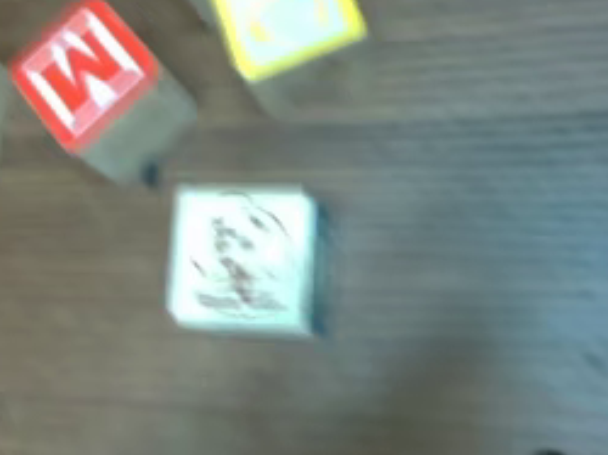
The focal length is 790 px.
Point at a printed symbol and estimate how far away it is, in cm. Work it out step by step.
Position in the image: (241, 259)
Edges: (226, 313), (262, 206)
Size in pixels = sqrt((262 - 226)^2 + (313 - 206)^2) = 113 px
Actual size: about 2.4 cm
Distance from the camera = focal length * actual size / size in pixels = 790 * 2.4 / 113 = 16.8 cm
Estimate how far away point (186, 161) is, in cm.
21.1
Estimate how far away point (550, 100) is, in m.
0.188
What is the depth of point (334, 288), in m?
0.193
